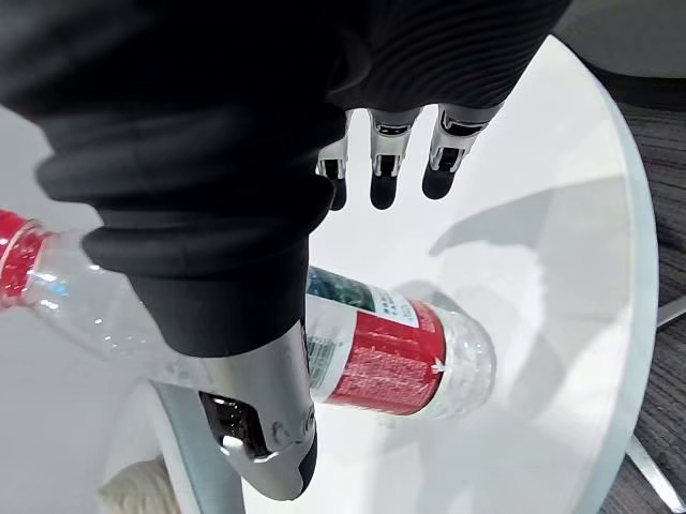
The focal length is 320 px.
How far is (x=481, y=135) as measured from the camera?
18.0 centimetres

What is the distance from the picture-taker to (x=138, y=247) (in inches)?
1.96

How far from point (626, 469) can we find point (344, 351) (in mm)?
618

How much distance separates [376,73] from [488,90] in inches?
1.14

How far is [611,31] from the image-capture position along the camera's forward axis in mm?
386

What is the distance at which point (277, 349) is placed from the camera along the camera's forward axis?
6.6 cm

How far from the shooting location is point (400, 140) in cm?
12.7

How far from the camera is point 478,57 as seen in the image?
0.204 ft

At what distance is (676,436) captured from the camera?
0.44m

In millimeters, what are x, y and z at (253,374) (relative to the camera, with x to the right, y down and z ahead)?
(-17, 22, 66)

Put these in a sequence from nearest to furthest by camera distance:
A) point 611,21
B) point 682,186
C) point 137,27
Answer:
point 137,27, point 611,21, point 682,186

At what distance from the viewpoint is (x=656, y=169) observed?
568 millimetres

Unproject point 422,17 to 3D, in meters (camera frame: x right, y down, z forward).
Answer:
(0.014, -0.041, 0.052)

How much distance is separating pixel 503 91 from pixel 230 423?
0.10m

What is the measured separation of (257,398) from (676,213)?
2.435 ft

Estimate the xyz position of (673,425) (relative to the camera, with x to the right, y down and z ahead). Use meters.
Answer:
(0.480, 0.222, 0.443)

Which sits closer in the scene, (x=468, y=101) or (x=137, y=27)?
(x=137, y=27)

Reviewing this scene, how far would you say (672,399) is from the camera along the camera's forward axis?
1.484 ft

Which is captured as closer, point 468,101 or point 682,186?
point 468,101

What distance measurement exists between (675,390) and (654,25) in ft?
1.57

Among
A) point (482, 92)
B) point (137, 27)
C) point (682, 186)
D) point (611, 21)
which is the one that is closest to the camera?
point (137, 27)

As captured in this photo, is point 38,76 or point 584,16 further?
point 584,16

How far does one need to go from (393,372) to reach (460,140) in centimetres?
9.2
